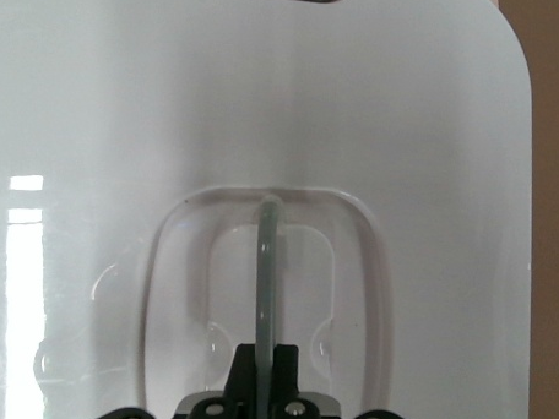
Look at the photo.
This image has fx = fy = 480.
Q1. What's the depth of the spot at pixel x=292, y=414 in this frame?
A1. 117 mm

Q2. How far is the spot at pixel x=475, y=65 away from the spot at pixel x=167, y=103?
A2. 140 mm

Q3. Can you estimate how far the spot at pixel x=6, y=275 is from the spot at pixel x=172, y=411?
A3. 87 mm

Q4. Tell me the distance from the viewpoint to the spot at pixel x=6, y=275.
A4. 191 mm

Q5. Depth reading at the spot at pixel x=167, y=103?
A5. 204 mm

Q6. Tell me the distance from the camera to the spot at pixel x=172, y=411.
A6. 205 mm

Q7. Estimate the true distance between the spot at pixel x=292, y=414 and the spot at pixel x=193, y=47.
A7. 154 mm

